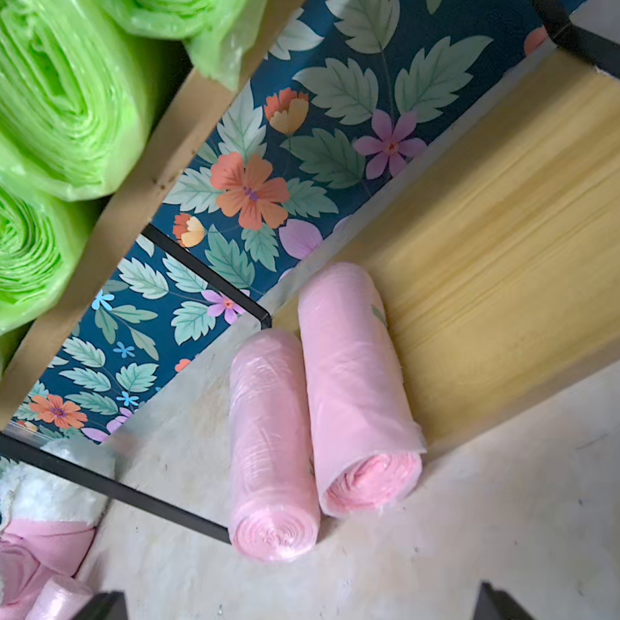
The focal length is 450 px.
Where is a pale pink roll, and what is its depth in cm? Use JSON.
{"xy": [367, 437], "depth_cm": 18.7}
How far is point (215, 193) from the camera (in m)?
0.45
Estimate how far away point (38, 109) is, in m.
0.11
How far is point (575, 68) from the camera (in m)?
0.26
